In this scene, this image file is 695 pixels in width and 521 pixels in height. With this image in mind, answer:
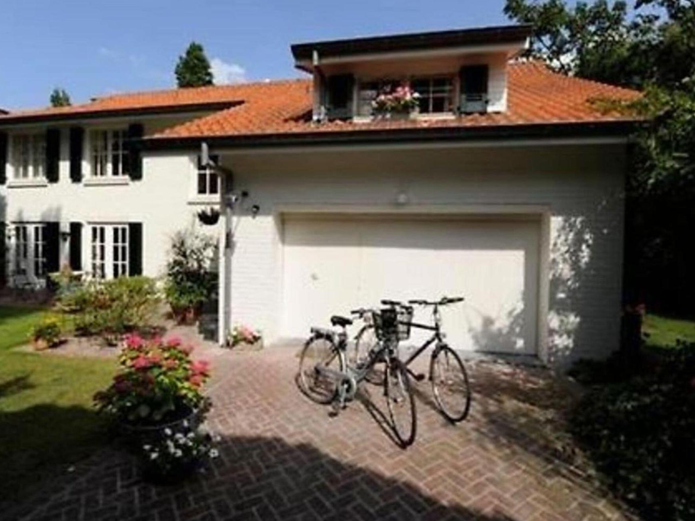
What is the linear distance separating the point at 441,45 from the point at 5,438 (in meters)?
8.57

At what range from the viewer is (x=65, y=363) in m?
7.12

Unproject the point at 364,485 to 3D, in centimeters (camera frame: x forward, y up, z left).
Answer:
(379, -190, -15)

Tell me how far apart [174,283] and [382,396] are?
21.3 feet

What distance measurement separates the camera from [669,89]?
18.7ft

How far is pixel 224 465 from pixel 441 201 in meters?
5.16

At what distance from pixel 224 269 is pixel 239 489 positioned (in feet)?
16.3

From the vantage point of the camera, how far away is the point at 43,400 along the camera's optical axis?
18.2 feet

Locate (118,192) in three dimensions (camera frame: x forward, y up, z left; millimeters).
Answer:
(13241, 2078, 6951)

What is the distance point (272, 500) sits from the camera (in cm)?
357

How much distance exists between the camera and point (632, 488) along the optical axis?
3.67 meters

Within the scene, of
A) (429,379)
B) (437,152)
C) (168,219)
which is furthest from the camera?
(168,219)

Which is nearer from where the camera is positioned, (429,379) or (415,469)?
(415,469)

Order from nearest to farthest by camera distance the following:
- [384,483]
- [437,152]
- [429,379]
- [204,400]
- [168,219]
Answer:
1. [384,483]
2. [204,400]
3. [429,379]
4. [437,152]
5. [168,219]

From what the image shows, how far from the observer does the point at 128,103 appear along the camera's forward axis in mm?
14801

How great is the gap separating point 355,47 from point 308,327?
548 cm

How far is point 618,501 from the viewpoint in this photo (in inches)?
143

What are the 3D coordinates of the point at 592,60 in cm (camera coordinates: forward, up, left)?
(1736, 799, -976)

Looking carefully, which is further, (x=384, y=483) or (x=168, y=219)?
(x=168, y=219)

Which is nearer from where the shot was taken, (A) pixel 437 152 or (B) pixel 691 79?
(B) pixel 691 79

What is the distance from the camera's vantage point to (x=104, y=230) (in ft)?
44.2

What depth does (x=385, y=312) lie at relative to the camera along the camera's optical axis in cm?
521

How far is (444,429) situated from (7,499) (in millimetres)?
3962
